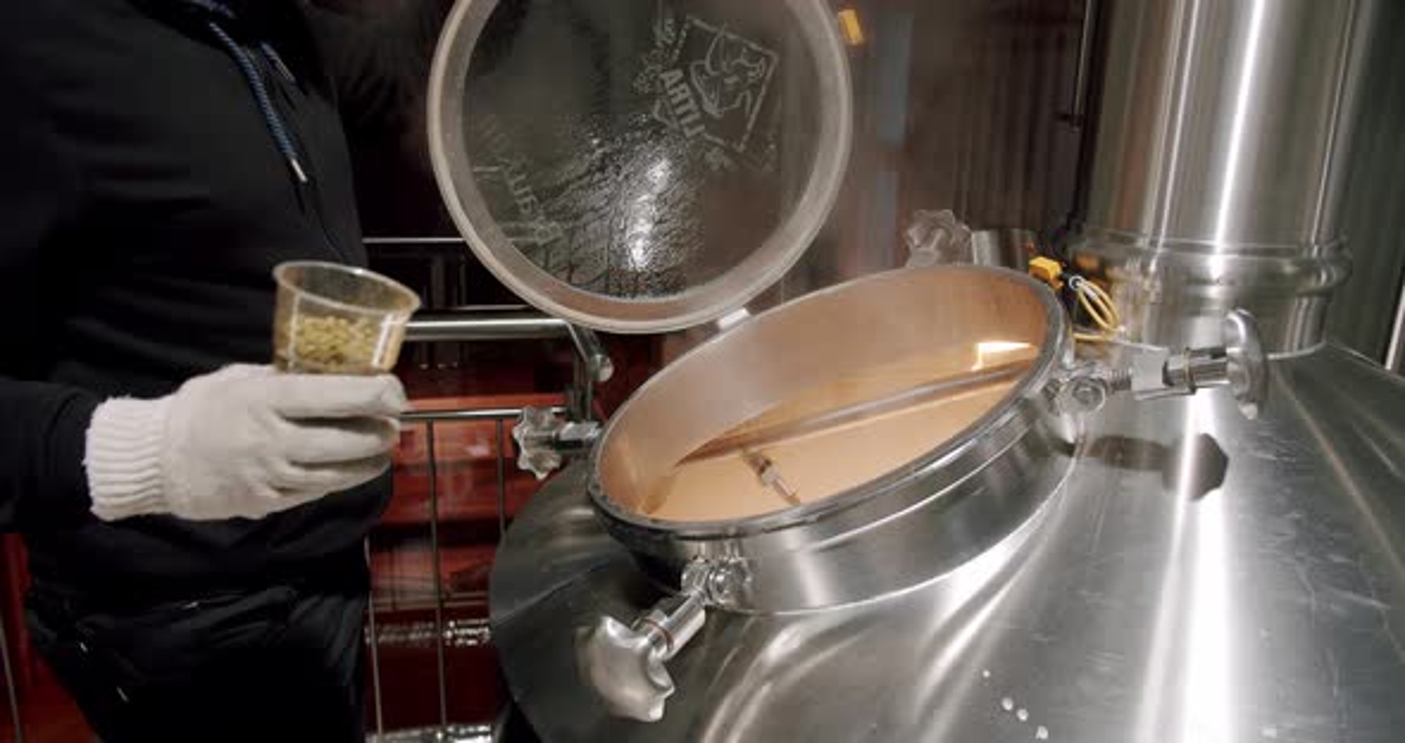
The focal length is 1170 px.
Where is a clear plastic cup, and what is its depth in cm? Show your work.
Pixel: (339, 320)
Edges: (275, 315), (406, 322)
Size in the image = √((406 − 275)² + (322 − 315)²) = 131 px
Real size ≈ 7.7 cm
Depth = focal length × real size / size in the image = 1170 × 7.7 / 131 = 68.8 cm
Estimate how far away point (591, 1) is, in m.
1.04
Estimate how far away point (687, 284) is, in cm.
111.9
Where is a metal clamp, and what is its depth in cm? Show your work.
Pixel: (1179, 372)
Edges: (1056, 394), (1268, 358)
Size in the image = √((1268 − 1056)² + (394 − 358)²) = 215 px
Real size ≈ 15.9 cm
Depth = focal length × real size / size in the image = 1170 × 15.9 / 215 = 86.5 cm
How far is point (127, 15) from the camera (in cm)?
89.5
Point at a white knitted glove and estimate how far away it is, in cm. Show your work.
Pixel: (241, 444)
Edges: (86, 467), (406, 406)
Size in the image = √((406 − 86)² + (467 − 406)²) = 326 px
Real size ≈ 21.6 cm
Depth = focal length × real size / size in the image = 1170 × 21.6 / 326 = 77.5 cm
